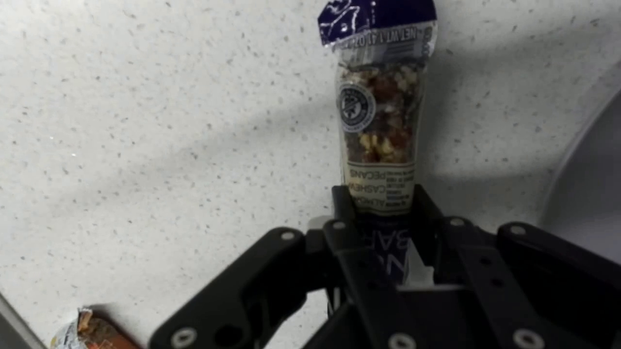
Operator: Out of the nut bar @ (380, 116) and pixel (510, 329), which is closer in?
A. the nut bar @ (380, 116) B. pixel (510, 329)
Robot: B
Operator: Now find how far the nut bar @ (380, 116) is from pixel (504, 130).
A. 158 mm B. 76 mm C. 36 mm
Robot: B
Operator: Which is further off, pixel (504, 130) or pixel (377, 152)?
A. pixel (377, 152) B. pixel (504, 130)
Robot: B
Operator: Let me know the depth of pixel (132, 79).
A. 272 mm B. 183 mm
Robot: B
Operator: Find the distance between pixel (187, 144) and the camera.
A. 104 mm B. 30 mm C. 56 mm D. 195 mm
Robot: D
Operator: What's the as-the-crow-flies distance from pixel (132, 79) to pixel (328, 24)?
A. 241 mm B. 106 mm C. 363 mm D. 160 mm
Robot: B
